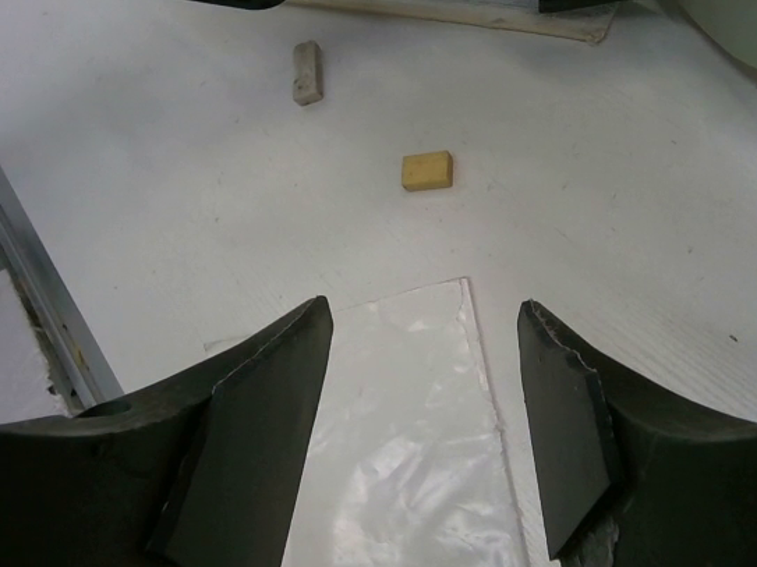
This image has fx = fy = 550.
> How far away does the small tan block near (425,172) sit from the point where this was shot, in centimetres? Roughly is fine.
approx. 36 centimetres
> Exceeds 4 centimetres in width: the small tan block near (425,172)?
no
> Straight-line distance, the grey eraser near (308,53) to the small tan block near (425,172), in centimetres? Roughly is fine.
approx. 16 centimetres
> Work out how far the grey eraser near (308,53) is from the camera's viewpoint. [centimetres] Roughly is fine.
approx. 43 centimetres
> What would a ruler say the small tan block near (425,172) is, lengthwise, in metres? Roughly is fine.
approx. 0.03 metres
